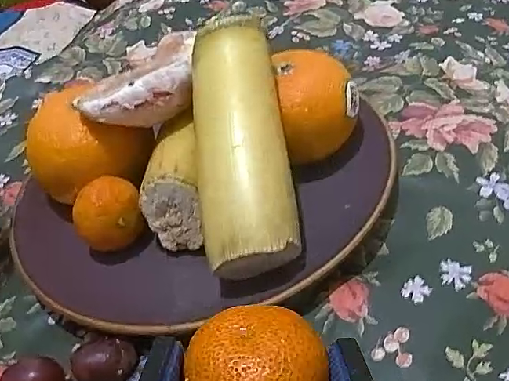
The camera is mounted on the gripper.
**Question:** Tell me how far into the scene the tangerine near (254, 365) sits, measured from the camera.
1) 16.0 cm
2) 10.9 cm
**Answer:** 2

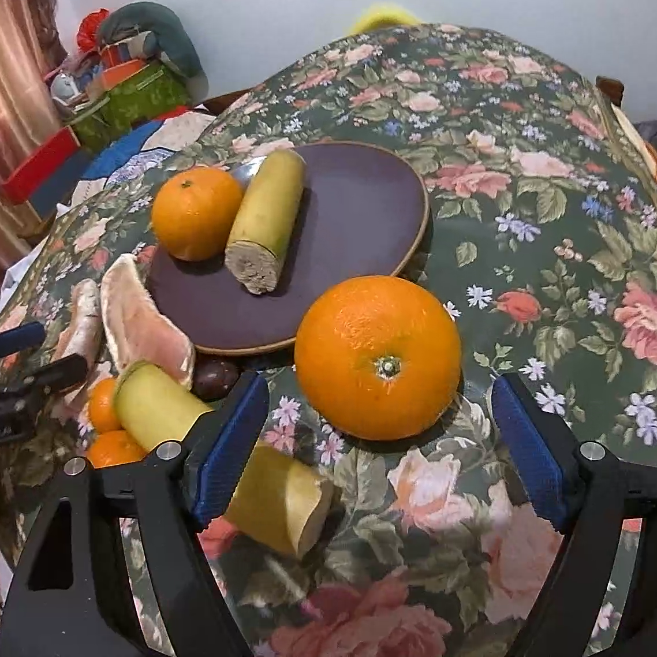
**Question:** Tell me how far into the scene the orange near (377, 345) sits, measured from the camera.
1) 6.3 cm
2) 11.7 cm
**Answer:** 2

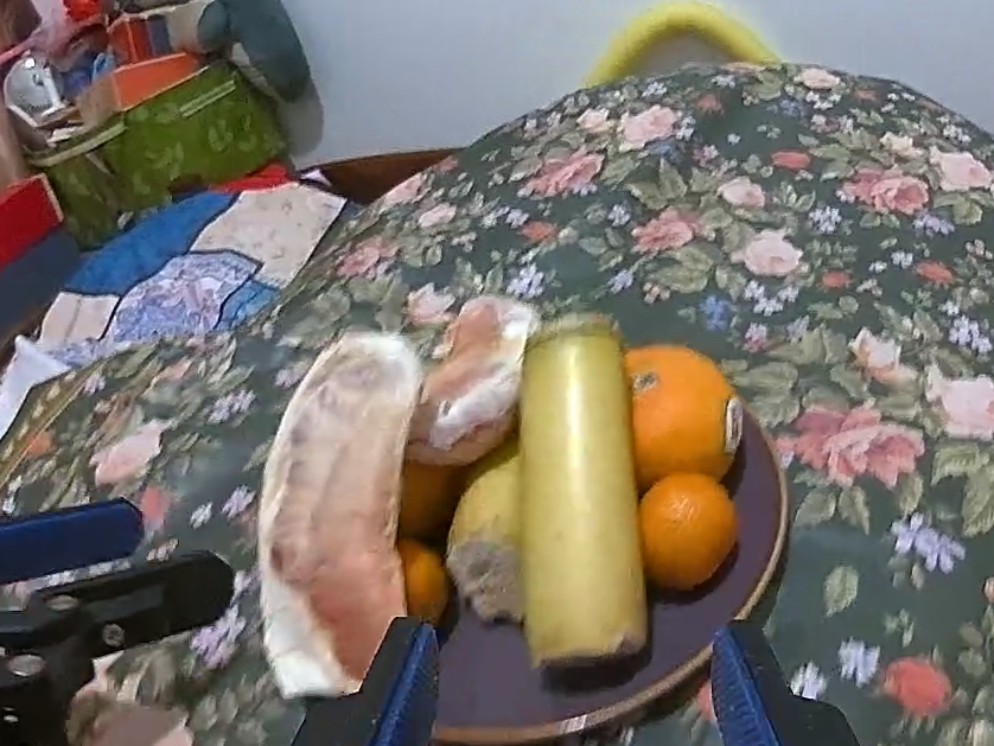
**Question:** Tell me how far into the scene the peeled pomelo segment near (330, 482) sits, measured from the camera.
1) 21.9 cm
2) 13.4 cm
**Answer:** 1

